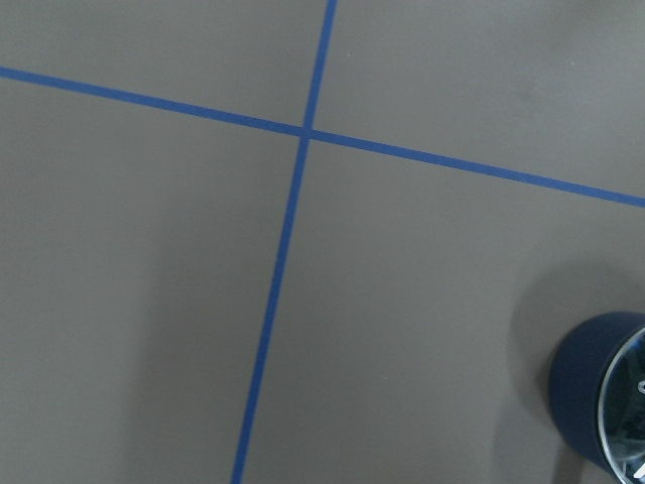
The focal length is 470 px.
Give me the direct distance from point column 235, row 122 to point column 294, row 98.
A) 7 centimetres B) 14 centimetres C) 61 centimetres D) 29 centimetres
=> A) 7 centimetres
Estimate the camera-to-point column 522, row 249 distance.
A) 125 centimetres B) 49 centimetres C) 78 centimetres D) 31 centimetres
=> B) 49 centimetres
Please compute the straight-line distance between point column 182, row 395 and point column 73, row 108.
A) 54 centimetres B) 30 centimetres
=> B) 30 centimetres
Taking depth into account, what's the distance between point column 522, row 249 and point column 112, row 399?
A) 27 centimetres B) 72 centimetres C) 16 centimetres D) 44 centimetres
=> D) 44 centimetres
